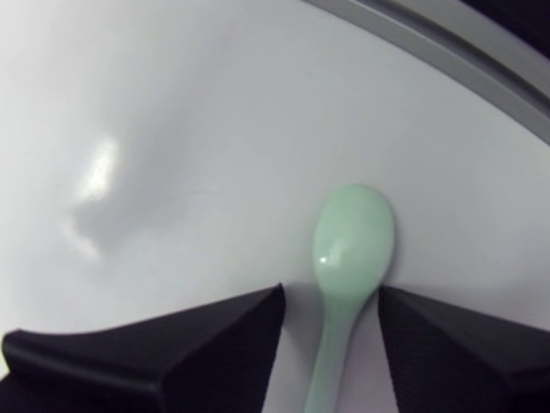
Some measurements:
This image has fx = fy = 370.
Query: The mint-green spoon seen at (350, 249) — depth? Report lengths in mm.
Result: 110
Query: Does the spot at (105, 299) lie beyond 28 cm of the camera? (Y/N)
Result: N.
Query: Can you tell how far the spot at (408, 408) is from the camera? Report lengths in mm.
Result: 80
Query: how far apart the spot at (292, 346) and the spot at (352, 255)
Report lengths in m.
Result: 0.04
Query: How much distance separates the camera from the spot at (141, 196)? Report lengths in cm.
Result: 13
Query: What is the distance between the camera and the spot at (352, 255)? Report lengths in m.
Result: 0.11
